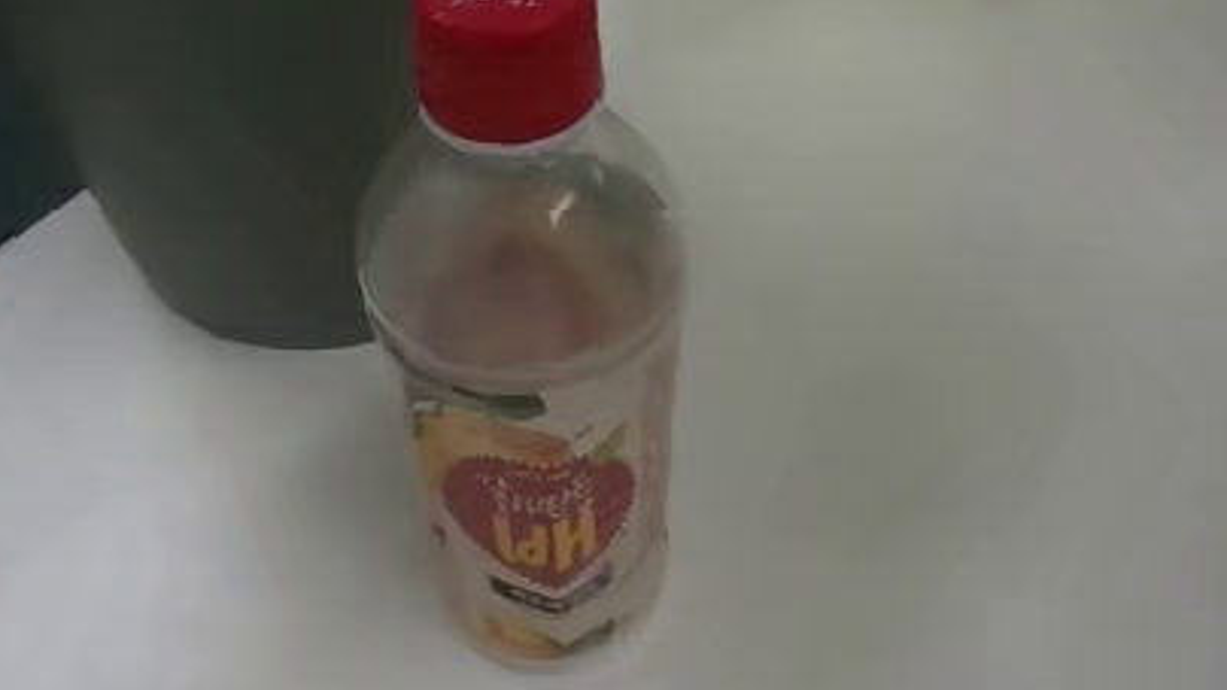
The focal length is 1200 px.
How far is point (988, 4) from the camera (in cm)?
50.7
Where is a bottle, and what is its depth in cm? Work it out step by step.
Position in the image: (526, 278)
Edge pixels: (377, 333), (682, 250)
Apparent size = sqrt((682 - 377)^2 + (333 - 250)^2) = 316 px
Physical size ≈ 6.2 cm
Depth = focal length * physical size / apparent size = 1200 * 6.2 / 316 = 23.5 cm
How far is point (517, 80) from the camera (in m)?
0.188
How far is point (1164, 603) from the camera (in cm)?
34.6
